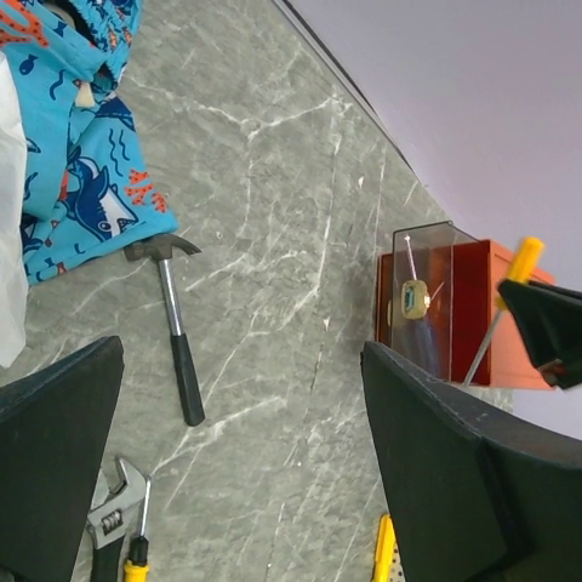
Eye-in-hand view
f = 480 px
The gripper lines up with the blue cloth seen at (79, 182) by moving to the left.
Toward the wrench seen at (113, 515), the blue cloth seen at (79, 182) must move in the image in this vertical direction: down.
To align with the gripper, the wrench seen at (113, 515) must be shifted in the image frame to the right.
